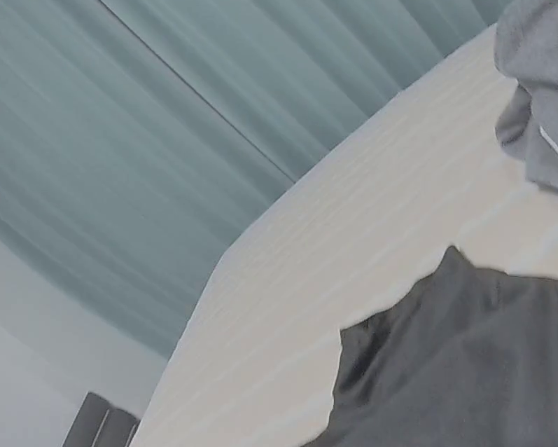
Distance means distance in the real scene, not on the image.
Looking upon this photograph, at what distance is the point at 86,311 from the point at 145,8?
71.40 inches

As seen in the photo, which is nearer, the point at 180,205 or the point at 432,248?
the point at 432,248

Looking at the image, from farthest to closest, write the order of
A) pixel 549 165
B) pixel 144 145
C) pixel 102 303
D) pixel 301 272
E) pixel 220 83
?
1. pixel 102 303
2. pixel 144 145
3. pixel 220 83
4. pixel 301 272
5. pixel 549 165

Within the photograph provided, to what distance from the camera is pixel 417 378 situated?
19.6cm

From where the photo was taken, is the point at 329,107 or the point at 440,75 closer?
the point at 440,75

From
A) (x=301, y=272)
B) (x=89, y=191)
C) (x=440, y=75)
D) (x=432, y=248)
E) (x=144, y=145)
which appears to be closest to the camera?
(x=432, y=248)

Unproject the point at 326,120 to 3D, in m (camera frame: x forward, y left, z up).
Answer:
(1.447, -0.171, 0.405)

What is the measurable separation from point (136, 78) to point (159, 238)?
0.771 m

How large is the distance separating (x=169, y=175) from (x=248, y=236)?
2.135 ft

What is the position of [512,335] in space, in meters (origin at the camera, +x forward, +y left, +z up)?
(0.152, -0.117, -0.056)

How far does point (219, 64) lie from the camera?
1443 millimetres

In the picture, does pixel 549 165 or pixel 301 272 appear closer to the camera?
pixel 549 165

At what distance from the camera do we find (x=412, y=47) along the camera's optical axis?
1224 millimetres

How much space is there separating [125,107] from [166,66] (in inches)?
10.60

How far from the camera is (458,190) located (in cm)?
34.8

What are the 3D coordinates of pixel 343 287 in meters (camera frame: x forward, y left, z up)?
(0.409, -0.071, -0.072)

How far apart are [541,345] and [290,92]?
4.636 ft

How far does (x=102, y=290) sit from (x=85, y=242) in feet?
1.135

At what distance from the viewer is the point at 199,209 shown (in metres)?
1.798

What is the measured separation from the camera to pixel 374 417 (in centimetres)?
21.5

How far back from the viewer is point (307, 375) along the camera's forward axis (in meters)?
0.345

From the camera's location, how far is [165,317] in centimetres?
227.7

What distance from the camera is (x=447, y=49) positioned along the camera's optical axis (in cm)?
118.9
